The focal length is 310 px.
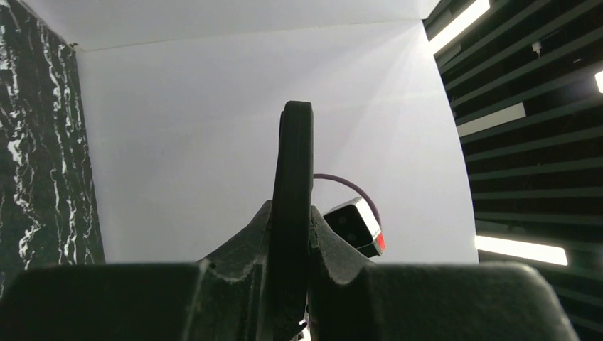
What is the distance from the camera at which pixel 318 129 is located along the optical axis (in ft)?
2.710

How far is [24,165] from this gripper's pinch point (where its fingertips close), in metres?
0.553

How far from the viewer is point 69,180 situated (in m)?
0.608

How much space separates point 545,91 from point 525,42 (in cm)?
32.5

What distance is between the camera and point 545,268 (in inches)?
78.26

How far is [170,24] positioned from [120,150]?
337mm

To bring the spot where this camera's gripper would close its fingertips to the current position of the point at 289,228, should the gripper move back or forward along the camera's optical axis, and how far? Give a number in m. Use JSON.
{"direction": "back", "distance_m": 0.052}

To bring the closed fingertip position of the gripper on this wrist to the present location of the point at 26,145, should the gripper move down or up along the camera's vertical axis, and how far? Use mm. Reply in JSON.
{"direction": "up", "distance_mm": 63}

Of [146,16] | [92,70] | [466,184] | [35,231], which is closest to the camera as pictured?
[35,231]

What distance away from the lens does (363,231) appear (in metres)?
0.286

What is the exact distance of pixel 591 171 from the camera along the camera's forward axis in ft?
5.428

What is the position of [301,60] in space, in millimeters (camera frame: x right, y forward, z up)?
(16, 847, 313)

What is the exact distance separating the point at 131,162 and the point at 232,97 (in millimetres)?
302

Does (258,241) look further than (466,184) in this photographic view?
No

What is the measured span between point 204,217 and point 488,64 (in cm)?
220.8

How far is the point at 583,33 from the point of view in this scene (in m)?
1.645

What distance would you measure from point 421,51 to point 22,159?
0.959m

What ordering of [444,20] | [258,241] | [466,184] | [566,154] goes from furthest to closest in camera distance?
1. [444,20]
2. [566,154]
3. [466,184]
4. [258,241]

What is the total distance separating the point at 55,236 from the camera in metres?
0.532

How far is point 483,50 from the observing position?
2.135 m

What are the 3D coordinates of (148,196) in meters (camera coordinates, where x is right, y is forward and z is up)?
(-0.364, 0.759, -0.057)

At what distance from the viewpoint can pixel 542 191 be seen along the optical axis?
192.0 centimetres

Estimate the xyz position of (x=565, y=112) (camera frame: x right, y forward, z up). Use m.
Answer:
(1.530, 1.721, 0.346)

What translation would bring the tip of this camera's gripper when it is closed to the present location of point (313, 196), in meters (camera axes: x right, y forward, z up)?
(0.049, 0.653, -0.042)

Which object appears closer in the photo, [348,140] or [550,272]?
[348,140]

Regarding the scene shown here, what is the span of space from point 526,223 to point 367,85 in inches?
76.10

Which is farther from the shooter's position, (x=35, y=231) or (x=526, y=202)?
(x=526, y=202)
